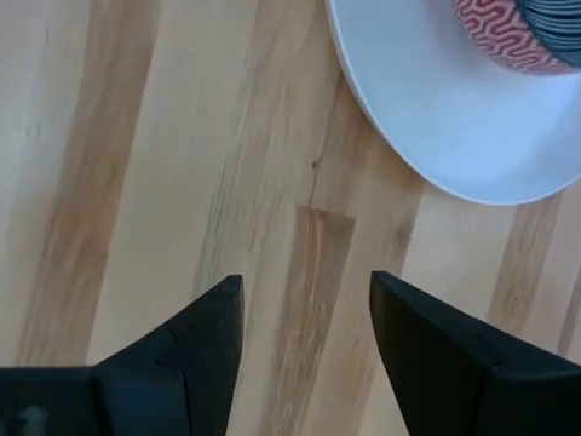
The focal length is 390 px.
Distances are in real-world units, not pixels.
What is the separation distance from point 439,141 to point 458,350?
207mm

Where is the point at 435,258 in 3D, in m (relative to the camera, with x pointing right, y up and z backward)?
(0.095, -0.027, -0.265)

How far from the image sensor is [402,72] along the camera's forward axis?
0.23 metres

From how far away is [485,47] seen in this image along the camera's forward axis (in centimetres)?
20.9

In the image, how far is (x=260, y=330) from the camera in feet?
0.72

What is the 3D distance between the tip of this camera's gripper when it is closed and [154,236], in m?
0.11

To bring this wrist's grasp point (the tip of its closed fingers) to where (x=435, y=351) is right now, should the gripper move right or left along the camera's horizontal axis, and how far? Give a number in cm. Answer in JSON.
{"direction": "right", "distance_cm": 2.3}

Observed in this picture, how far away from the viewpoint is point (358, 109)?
22.8 cm

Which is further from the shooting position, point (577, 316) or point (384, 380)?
point (577, 316)

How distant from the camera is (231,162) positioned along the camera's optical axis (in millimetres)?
201

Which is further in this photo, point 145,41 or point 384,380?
point 384,380

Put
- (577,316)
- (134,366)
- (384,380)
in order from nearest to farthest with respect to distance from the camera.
(134,366) → (384,380) → (577,316)

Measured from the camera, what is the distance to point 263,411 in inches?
8.85

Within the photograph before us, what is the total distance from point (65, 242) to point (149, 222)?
0.04 meters

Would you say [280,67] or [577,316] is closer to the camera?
[280,67]

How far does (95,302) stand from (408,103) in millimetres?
203

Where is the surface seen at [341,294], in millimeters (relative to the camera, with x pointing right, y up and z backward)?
(30, -46, -238)

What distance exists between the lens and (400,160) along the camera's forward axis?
244 mm

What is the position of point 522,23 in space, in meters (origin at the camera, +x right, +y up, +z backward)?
(0.105, 0.088, -0.183)

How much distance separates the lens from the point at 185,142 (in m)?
0.19

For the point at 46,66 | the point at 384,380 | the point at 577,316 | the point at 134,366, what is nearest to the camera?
the point at 134,366

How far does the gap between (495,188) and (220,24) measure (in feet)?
0.65

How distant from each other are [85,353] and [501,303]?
279mm

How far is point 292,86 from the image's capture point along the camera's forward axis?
210 mm

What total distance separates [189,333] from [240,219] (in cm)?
13.9

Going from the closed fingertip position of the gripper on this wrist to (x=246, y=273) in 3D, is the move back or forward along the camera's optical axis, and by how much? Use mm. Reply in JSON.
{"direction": "forward", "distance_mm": 101}

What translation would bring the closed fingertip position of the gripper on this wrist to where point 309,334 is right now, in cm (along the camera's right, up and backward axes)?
(0.7, -4.9, -12.2)
